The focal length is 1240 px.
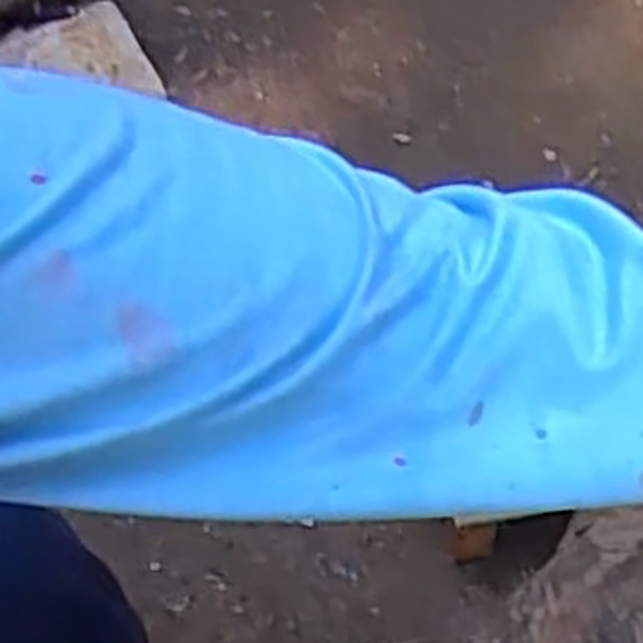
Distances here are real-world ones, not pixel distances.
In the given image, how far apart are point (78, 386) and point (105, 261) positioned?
2.8 cm

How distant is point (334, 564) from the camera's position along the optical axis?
3.485ft

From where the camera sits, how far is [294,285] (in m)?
0.280

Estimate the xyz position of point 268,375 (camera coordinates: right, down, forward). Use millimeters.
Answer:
(-12, 12, 279)

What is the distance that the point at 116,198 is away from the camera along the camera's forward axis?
278 mm

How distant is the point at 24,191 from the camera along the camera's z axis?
27.8 centimetres

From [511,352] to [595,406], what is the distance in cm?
2.2

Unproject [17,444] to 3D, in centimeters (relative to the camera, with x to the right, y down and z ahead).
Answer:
(-6.8, 2.8, 28.5)

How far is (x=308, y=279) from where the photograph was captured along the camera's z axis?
0.922 feet

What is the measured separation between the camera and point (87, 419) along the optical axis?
0.282 m

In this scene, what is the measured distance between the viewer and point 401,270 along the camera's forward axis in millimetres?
283

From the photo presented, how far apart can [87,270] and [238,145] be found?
5.1cm

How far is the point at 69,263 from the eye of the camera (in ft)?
0.905

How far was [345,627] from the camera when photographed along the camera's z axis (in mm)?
1046

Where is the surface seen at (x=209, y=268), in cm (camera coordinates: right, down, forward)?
(-2.4, -1.1, 27.8)

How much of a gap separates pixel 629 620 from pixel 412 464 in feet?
0.533
